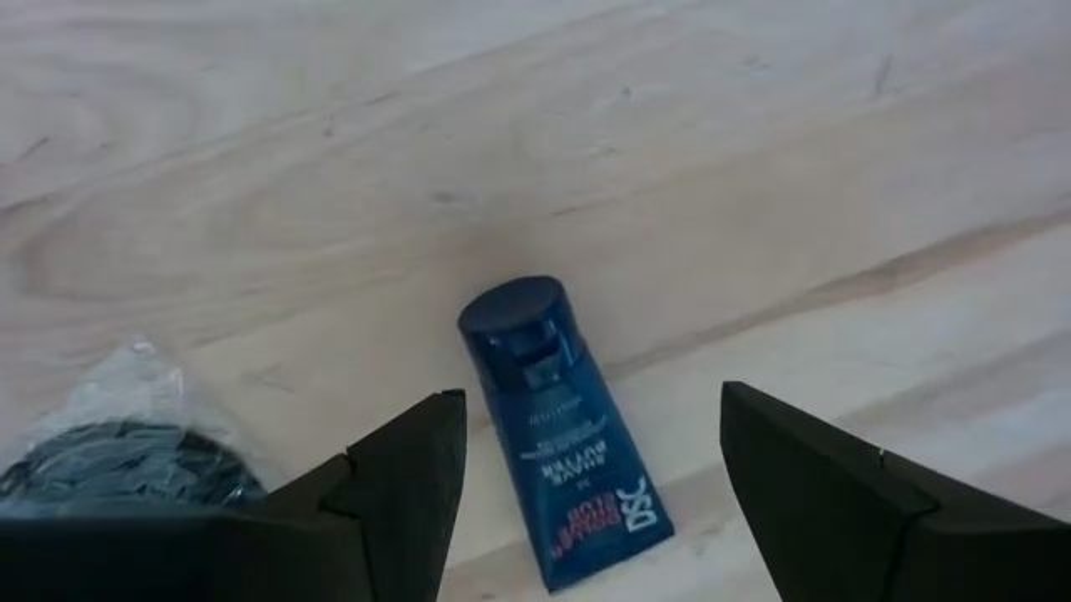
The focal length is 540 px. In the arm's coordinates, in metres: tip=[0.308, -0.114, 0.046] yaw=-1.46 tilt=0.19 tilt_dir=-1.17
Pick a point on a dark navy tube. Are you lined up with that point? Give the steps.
Dark navy tube: at (561, 438)
Going straight down, the gripper lands at: (558, 348)
Offset right in the image ~ 0.001 m
Offset up in the image ~ -0.027 m
Image right, in the arm's axes = (cos(yaw), sin(yaw)) = (cos(-1.46), sin(-1.46)) = (0.111, -0.994)
Image up, in the arm's axes = (-sin(yaw), cos(yaw)) = (0.994, 0.111)
Move = offset right * image right + offset up * image up = 0.001 * (0.111, -0.994) + (-0.027) * (0.994, 0.111) = (-0.027, -0.004) m
Target = tip + move = (0.308, -0.114) + (-0.027, -0.004) = (0.281, -0.118) m
Distance to move = sqrt((-0.027)**2 + (-0.004)**2) = 0.027 m
Lined up (within 0.02 m)? 0.027 >= 0.02, so no
